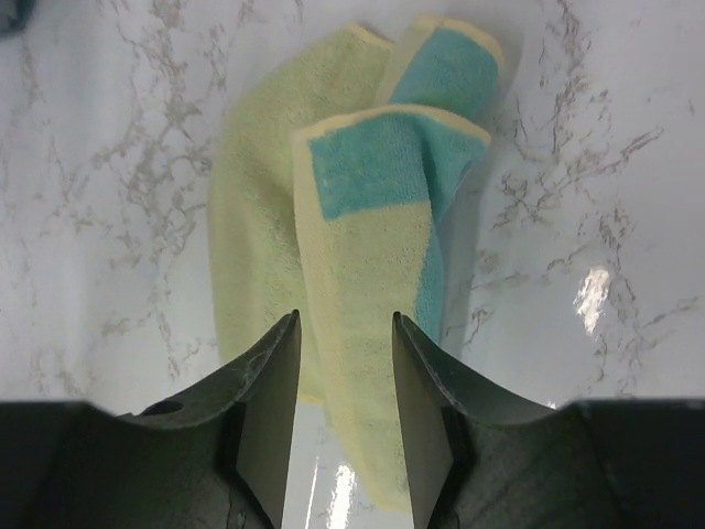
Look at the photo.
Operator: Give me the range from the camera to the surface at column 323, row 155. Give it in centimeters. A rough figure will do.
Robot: 20 cm
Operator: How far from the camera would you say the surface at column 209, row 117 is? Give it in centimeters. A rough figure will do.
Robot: 29 cm
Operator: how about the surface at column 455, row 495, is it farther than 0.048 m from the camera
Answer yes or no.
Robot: yes
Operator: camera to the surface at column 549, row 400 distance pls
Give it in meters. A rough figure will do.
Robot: 0.23 m
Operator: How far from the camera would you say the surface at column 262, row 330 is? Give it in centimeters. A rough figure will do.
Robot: 27 cm
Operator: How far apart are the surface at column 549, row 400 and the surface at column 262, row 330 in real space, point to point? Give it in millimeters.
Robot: 170 mm
